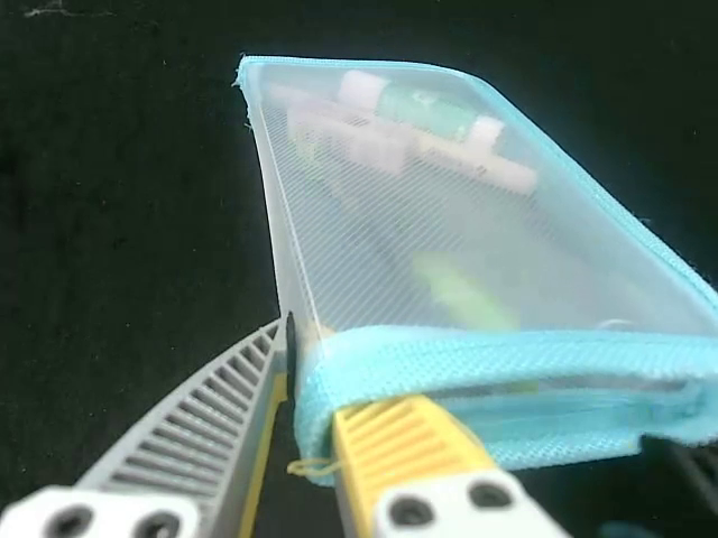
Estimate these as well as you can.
Query: How far back from the lens is pixel (535, 436)?
(a) 9.1 cm (b) 20.5 cm (c) 13.6 cm
Result: c
Query: Find the depth of pixel (98, 54).
(a) 16.0 cm (b) 27.0 cm (c) 9.4 cm
Result: b
Query: What's the z-distance of pixel (186, 146) from the camera?
(a) 43.2 cm (b) 71.4 cm (c) 117.9 cm (d) 26.2 cm
Result: d
Query: camera to pixel (77, 441) distance pls
(a) 12.8 cm (b) 72.1 cm (c) 22.7 cm (d) 40.5 cm
Result: c
Query: Can you measure pixel (77, 441) to pixel (248, 235)?
(a) 7.9 cm (b) 3.4 cm (c) 5.2 cm (d) 11.9 cm
Result: d
Query: How far into the scene is pixel (254, 242), counting from the camera?
(a) 25.4 cm (b) 12.7 cm (c) 3.2 cm (d) 6.3 cm
Result: a
